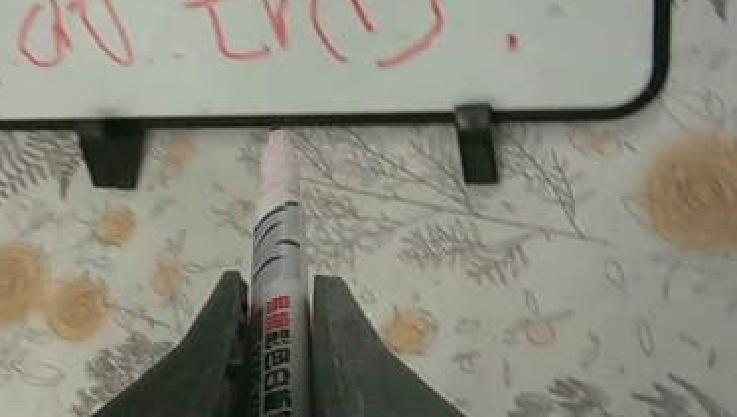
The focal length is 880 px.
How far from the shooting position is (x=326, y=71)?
0.327 meters

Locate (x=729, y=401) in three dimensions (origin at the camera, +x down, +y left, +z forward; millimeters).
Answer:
(62, -116, 295)

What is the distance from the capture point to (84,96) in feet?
1.185

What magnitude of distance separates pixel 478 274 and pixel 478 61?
0.079 m

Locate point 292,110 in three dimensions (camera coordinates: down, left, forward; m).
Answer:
(-0.039, 0.030, 0.341)

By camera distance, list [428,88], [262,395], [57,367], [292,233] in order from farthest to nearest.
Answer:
[57,367] > [428,88] > [292,233] > [262,395]

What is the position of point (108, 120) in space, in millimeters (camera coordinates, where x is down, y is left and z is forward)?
(-38, 112, 365)

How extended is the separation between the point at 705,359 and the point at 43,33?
0.277 metres

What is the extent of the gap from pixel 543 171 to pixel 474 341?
7.0 centimetres

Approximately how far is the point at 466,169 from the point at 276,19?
0.291 ft

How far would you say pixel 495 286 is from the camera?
0.328m

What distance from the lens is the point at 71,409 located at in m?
0.349

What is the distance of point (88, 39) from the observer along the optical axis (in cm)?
34.5

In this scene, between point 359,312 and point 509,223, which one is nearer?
point 359,312

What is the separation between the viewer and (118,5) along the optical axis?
0.332m

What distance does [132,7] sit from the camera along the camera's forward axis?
331 millimetres

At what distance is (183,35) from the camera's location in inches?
13.10

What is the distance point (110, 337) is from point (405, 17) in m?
0.177

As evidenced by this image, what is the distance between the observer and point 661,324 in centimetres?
30.9

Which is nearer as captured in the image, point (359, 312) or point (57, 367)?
point (359, 312)

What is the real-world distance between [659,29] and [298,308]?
200 millimetres

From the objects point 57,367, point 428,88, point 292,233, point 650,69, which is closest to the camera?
point 292,233

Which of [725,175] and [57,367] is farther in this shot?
[57,367]
